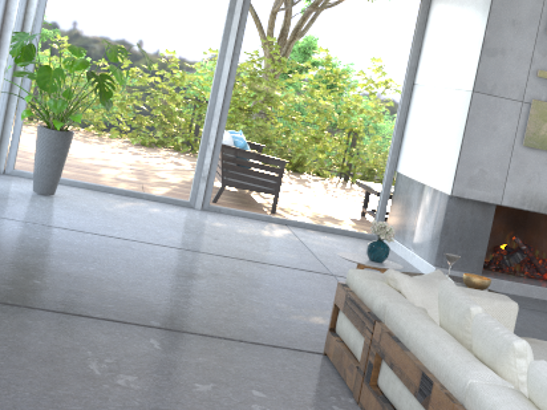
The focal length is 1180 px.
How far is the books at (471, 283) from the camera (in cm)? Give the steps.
Edges: (456, 281), (489, 287)
Physical size: about 21.1 cm
Size in pixels = sqrt((489 - 456)^2 + (287 - 281)^2) = 34 px
Distance = focal length * physical size / size in pixels = 1180 * 21.1 / 34 = 732.3 cm
